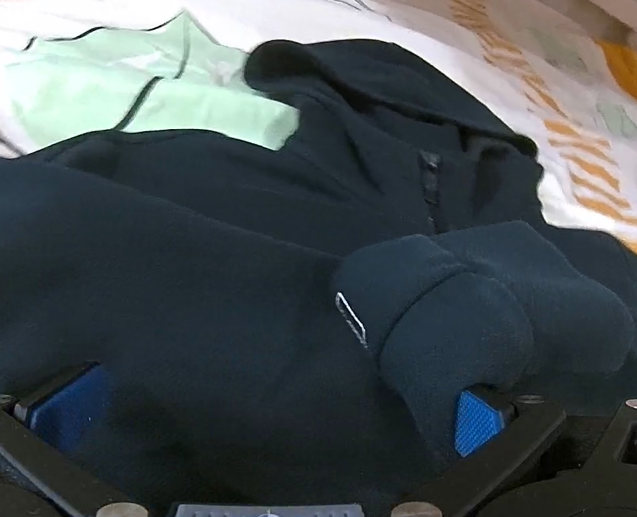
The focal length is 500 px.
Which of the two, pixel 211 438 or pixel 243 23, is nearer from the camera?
pixel 211 438

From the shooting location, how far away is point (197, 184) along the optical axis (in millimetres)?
232

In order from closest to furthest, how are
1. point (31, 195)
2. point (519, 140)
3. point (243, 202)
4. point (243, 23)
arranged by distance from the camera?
point (31, 195) < point (243, 202) < point (519, 140) < point (243, 23)

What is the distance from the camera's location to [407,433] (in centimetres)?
17.0

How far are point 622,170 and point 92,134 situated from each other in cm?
53.8

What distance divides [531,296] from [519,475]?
8.4 cm

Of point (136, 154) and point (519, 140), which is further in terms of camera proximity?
point (519, 140)

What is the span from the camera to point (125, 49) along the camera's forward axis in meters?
0.35

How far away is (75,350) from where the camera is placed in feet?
0.47

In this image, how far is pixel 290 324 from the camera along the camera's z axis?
0.610 ft

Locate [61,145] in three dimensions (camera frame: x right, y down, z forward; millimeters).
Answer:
(-128, -57, 221)

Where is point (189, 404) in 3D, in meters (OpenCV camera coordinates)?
(-0.040, 0.046, 0.149)

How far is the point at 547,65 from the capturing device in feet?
2.46

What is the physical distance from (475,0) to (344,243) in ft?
2.86

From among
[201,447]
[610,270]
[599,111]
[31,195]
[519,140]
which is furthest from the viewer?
[599,111]

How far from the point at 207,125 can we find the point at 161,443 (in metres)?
0.20

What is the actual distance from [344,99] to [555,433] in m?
0.30

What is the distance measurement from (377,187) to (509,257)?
4.93 inches

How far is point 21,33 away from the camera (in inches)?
12.55

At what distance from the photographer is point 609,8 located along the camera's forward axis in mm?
951

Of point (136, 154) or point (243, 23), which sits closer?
point (136, 154)

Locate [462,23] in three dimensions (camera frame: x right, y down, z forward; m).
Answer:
(0.251, -0.391, 0.748)

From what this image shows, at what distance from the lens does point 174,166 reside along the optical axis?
0.780ft
